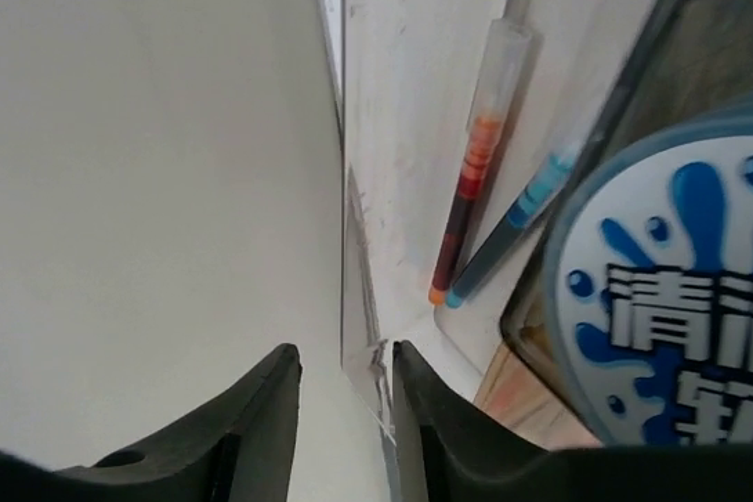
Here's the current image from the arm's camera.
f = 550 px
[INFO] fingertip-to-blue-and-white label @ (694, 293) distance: 93 millimeters.
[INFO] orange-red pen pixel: (480, 154)
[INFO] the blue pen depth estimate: 199 millimeters.
